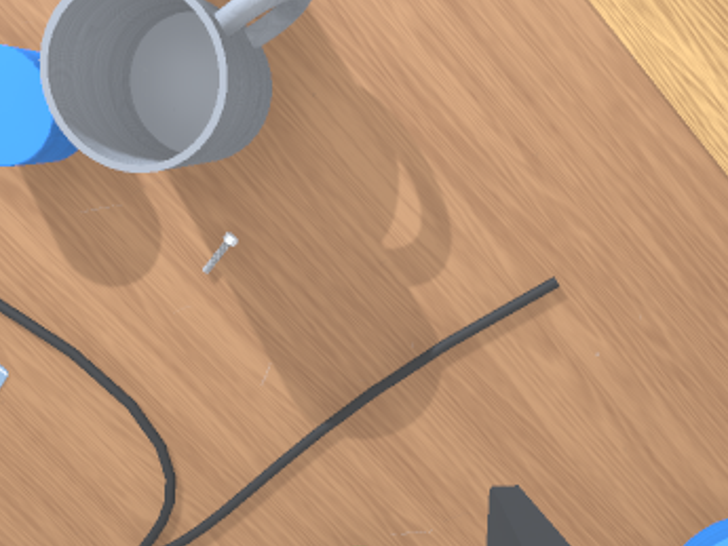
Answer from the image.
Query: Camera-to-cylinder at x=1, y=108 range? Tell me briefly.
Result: I'd say 36.2 cm.
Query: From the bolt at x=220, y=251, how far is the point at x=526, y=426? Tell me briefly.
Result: Roughly 18.5 cm in a straight line.
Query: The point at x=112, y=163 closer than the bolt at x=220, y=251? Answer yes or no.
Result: yes
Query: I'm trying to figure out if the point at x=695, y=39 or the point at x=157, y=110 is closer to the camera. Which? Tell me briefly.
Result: That's the point at x=157, y=110.
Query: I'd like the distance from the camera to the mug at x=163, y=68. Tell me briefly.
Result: The depth is 39.6 cm.
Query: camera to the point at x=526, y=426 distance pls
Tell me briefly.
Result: 42.0 cm from the camera.
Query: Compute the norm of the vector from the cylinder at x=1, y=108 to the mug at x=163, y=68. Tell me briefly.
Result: That's roughly 7.8 cm.
